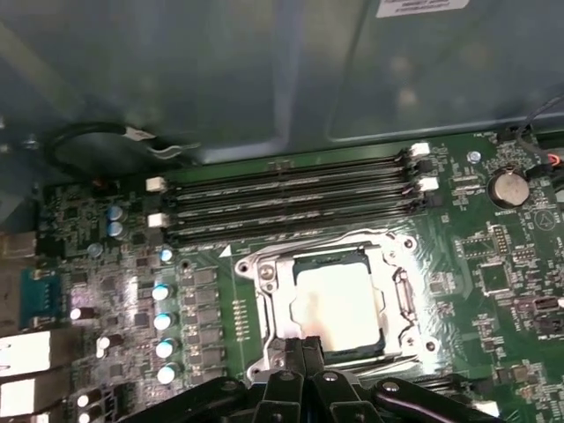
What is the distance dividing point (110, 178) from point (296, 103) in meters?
0.121

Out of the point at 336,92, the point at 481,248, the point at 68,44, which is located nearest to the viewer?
the point at 68,44

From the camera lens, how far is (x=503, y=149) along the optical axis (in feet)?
0.705

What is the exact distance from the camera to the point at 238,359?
18.5 cm

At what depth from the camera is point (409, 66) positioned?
14.4cm

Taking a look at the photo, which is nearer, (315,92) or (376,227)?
(315,92)

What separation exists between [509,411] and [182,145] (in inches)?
8.83

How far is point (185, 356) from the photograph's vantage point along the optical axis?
7.29 inches

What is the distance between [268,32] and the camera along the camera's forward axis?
114mm

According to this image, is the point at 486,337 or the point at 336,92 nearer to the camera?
the point at 336,92

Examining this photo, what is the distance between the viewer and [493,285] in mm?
196

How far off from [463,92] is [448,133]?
48mm

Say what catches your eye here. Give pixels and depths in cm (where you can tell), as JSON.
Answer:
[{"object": "green motherboard", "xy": [493, 282], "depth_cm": 19.7}, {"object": "white sticker", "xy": [421, 6]}]

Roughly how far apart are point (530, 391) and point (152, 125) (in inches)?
9.37

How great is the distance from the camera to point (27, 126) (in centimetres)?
14.5

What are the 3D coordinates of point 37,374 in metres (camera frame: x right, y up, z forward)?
(-0.113, -0.074, 0.160)

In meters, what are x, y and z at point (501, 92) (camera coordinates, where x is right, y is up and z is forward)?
(0.113, 0.063, 0.176)

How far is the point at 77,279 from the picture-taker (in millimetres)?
193
